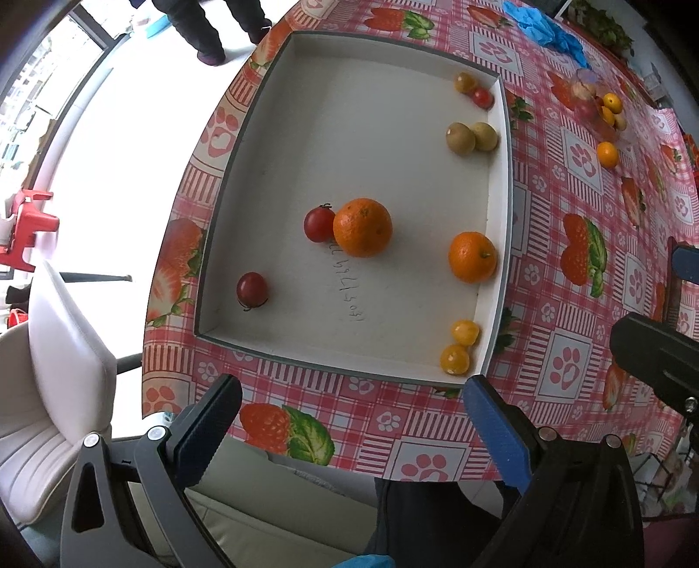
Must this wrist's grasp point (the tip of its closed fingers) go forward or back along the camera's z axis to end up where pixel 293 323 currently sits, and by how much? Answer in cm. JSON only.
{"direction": "forward", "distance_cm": 7.2}

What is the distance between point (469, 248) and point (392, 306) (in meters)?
0.07

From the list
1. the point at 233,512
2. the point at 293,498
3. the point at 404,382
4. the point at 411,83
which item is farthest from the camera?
the point at 293,498

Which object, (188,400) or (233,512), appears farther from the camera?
(233,512)

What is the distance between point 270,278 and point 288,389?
9.1 centimetres

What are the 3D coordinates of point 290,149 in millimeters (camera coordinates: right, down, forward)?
(-52, -126, 199)

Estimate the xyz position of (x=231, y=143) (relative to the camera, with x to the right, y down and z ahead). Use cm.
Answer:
(-10.7, -13.7, 19.4)

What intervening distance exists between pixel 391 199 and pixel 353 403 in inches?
6.58

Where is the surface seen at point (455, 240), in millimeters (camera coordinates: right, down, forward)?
(76, -43, 185)

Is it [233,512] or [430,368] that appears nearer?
[430,368]

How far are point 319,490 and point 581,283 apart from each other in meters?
0.81

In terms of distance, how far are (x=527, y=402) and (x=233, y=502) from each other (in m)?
0.62

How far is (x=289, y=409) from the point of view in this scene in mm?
208

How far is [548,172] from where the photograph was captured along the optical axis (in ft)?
0.68

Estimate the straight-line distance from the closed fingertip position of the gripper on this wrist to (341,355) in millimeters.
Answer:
73

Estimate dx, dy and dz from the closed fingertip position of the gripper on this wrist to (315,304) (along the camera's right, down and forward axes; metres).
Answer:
(-0.028, -0.030, 0.072)

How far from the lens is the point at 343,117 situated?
0.20 metres

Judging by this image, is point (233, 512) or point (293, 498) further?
point (293, 498)

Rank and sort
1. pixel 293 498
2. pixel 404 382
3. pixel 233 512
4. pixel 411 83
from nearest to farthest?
pixel 404 382 < pixel 411 83 < pixel 233 512 < pixel 293 498

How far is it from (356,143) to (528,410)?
0.976 ft

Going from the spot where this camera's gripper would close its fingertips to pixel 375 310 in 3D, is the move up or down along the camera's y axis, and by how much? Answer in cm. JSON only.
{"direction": "up", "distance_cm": 2.6}

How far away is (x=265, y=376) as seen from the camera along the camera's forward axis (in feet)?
0.68

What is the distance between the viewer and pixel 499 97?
17.6cm

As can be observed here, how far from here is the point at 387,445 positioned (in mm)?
208

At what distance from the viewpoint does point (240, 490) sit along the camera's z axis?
0.49 m

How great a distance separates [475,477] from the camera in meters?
0.21

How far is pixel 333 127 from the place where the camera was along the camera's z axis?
7.85 inches
